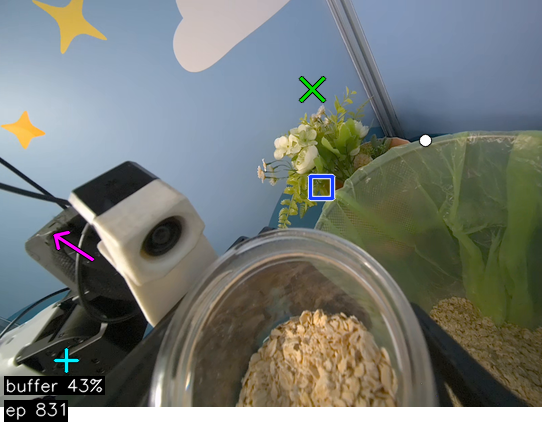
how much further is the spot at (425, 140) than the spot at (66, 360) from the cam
0.077 metres.
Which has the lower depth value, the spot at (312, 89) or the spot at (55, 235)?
The spot at (55, 235).
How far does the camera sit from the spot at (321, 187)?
0.421 metres.
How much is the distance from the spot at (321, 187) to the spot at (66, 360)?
0.365 metres.
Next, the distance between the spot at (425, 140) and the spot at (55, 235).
0.349 metres.
